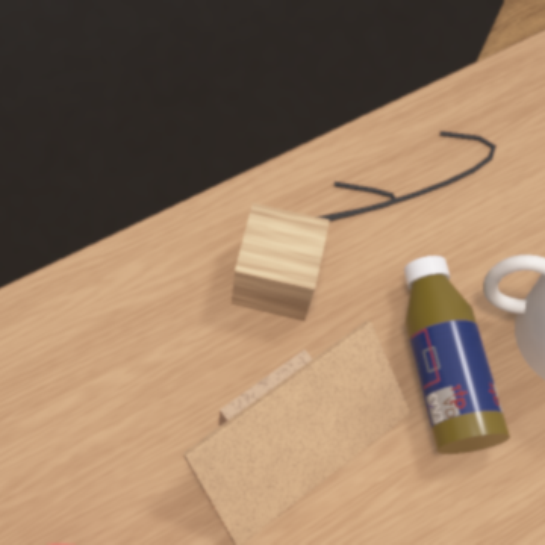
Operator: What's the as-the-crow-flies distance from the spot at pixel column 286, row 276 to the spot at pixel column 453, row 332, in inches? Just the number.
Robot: 4.6
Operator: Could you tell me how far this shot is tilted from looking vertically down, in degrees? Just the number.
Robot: 27
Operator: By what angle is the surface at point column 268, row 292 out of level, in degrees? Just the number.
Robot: 90
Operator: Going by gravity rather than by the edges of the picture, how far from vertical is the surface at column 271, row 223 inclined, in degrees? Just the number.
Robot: 90
